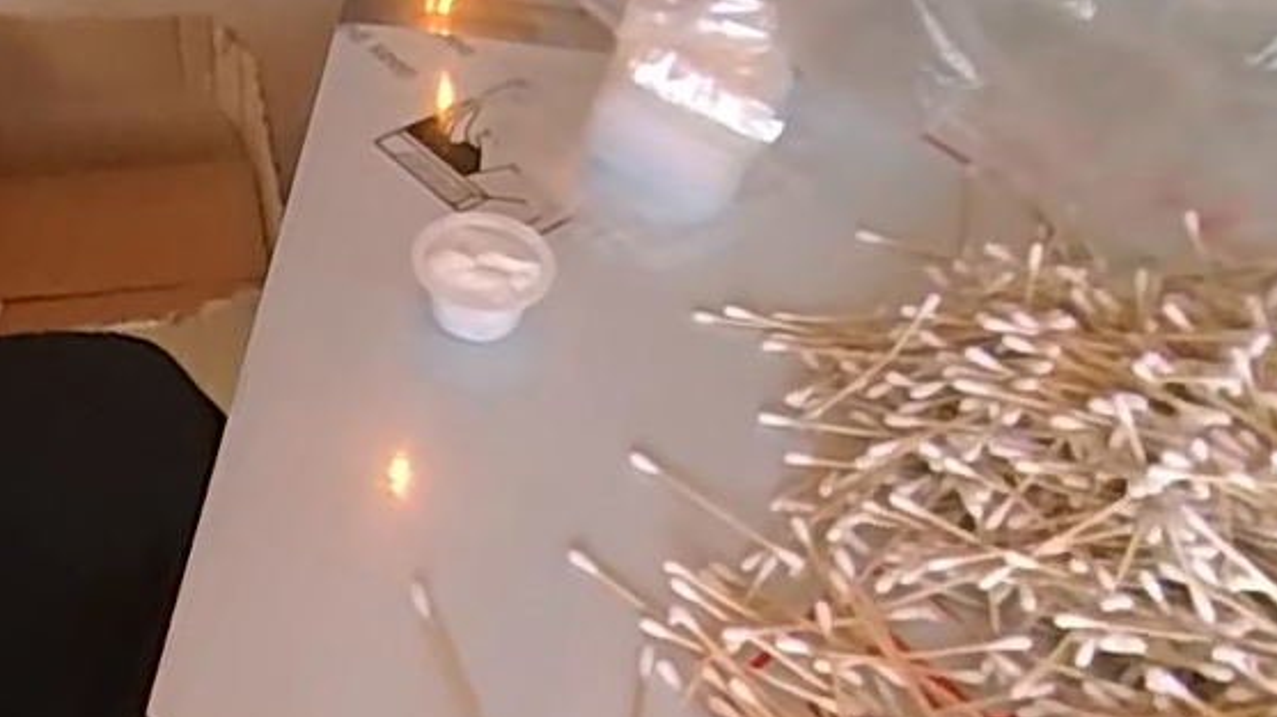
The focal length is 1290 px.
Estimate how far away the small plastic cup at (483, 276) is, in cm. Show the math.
Endpoints: (412, 268), (556, 268)
Real span ≈ 5.7 cm
Apparent span = 556 - 412 = 144 px
Distance from the camera = focal length × real span / apparent span = 1290 × 5.7 / 144 = 51.1 cm
